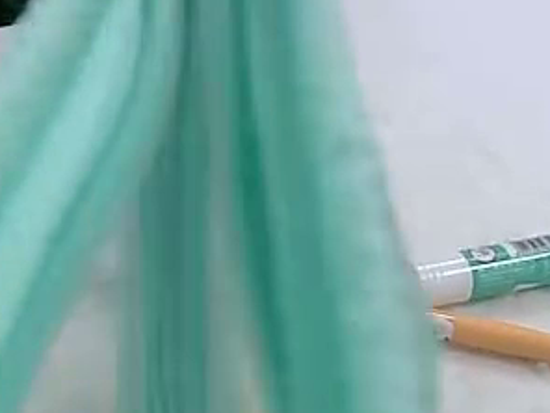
Between the point at (12, 28) and the point at (513, 173), which is further from where the shot was taken? Answer in a sentence.
The point at (12, 28) is deeper.
Could you estimate how far the point at (478, 365) is from the camera in centimeters? Tell me briefly.
Roughly 31.8 cm from the viewpoint.
i need the depth for the point at (103, 367)
[centimeters] Tell me briefly.
About 29.9 cm.
I want to know how far the point at (411, 253) is from the camera. [centimeters] Answer in a sentence.
That's 36.1 cm.
Tell me how far it is between the point at (461, 0) and the point at (513, 173). [centimeters] Tell me briefly.
16.1 cm
Can you tell how far the point at (461, 0) is from the camera in centimeters? Tell me briefly.
Roughly 52.8 cm from the viewpoint.
Is the point at (119, 335) at less than 40 cm from the camera? Write 1 for yes and 0 for no.
1
How far from the point at (12, 28) is the point at (478, 365) in centimeters? Tell me briefly.
Around 32.4 cm.
